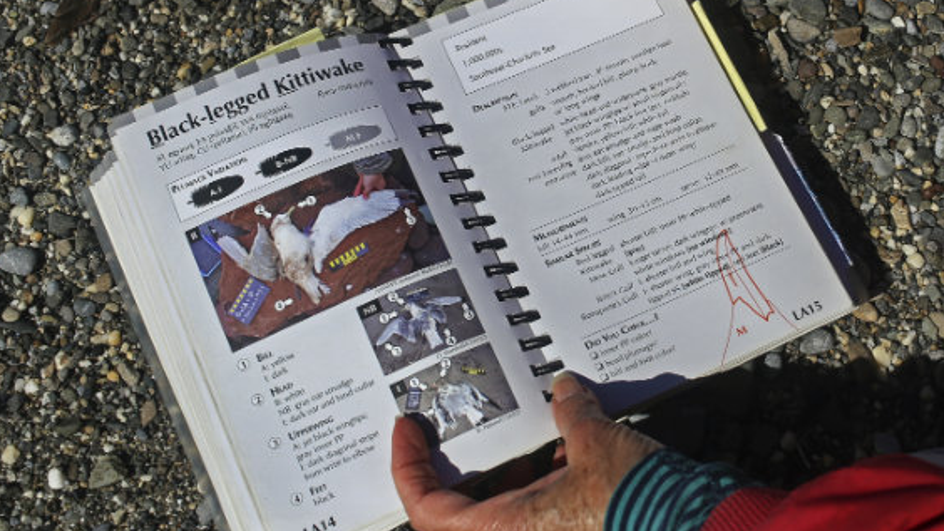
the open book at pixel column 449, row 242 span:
12.4 in
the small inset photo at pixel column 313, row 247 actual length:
4.3 in
